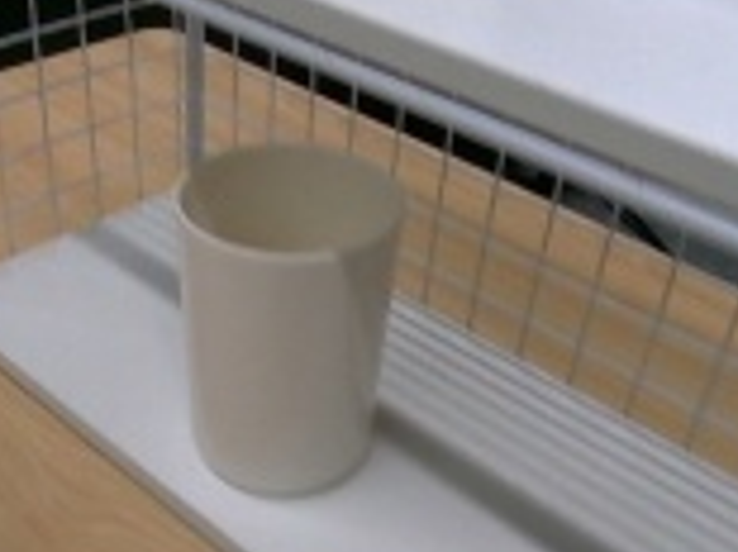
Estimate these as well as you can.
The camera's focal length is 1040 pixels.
If you measured straight from the surface at (235, 140) to the surface at (197, 454) with a ruler, what would you get in millimetres? Answer: About 266 millimeters.
If you measured straight from the surface at (140, 187) to the surface at (568, 330) with a ruler, what would you get in millimetres? Answer: About 225 millimeters.
If you measured straight from the surface at (164, 444) to the surface at (611, 21) with a ruler, what would you get in millimetres? Answer: About 220 millimeters.
distance from camera to the surface at (583, 387) in millimetres? Answer: Somewhere near 435 millimeters.
Say the depth of the surface at (140, 187). Measure in millimetres. Answer: 528 millimeters.
